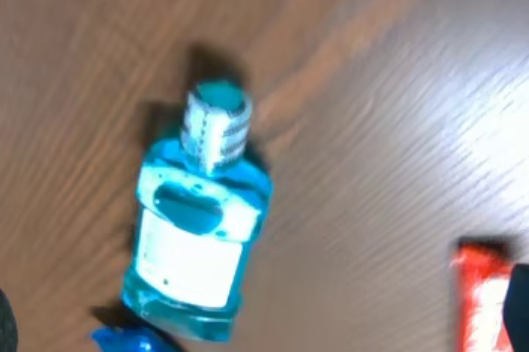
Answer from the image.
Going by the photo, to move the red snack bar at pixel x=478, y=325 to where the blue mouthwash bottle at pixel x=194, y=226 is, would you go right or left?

Left.

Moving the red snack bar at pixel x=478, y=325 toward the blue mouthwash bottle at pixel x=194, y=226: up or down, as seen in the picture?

Up.

